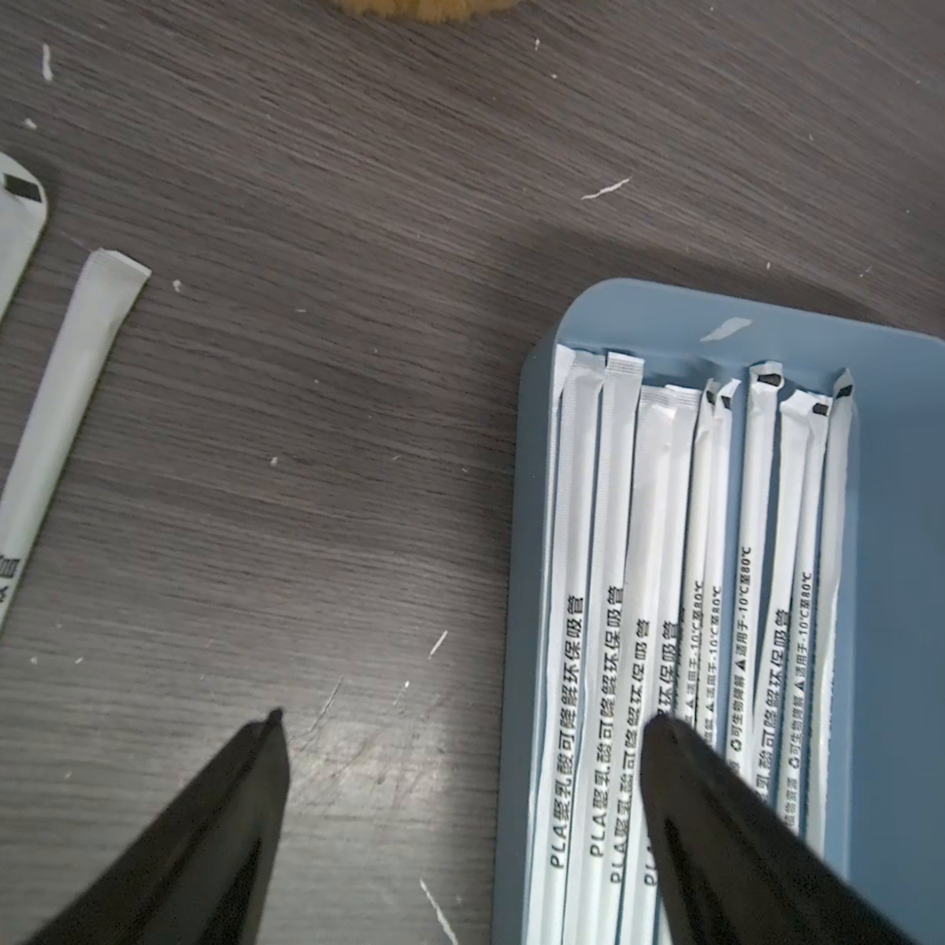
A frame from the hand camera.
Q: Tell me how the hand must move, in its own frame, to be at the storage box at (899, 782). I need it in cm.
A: 19.4 cm right, 13.2 cm down, 8.1 cm forward
